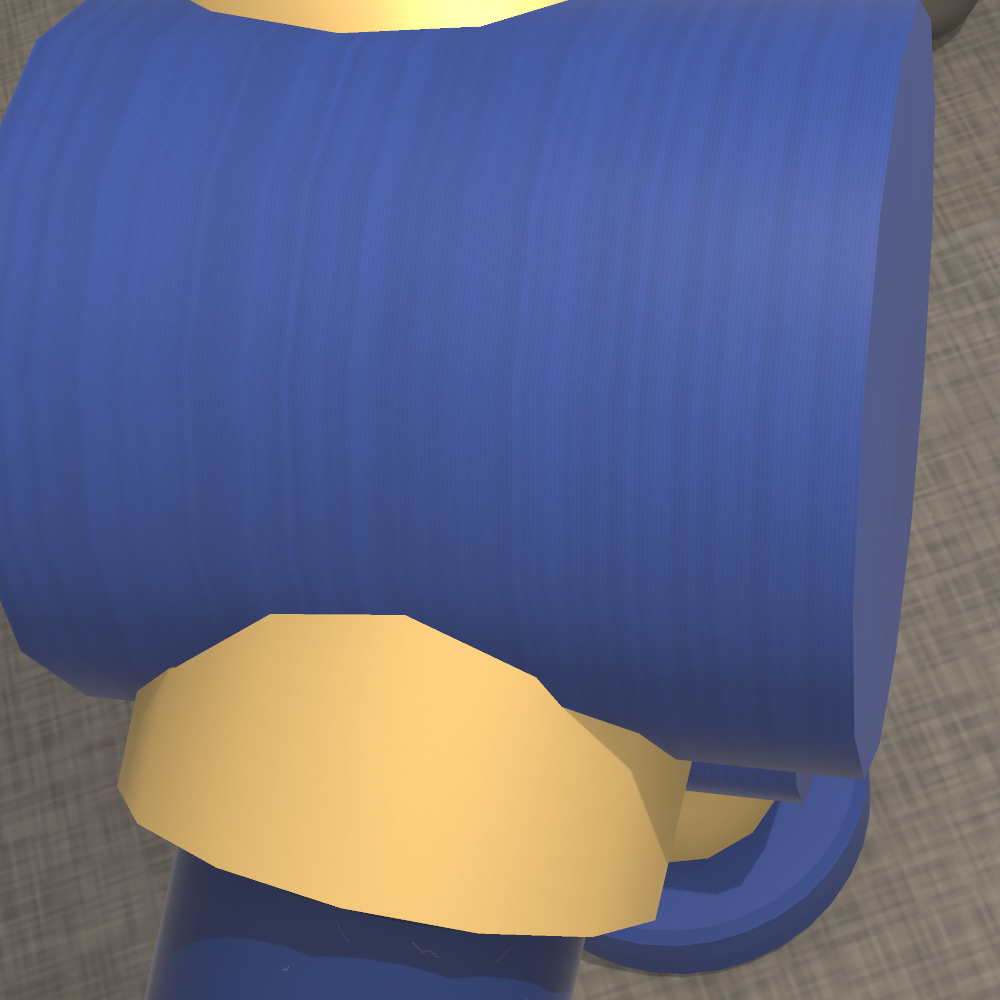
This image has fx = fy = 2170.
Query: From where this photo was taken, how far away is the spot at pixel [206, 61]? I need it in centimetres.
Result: 27.9
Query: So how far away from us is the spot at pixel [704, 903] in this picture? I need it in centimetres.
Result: 74.2
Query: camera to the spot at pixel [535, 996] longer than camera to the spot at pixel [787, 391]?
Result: Yes.
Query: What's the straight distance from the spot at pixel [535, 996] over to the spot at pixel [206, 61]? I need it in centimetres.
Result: 13.3
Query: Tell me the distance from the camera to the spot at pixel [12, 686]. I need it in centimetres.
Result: 88.0
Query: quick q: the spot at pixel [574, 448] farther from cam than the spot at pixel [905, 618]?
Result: No.
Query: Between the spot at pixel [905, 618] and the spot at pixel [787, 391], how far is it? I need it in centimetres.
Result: 59.6
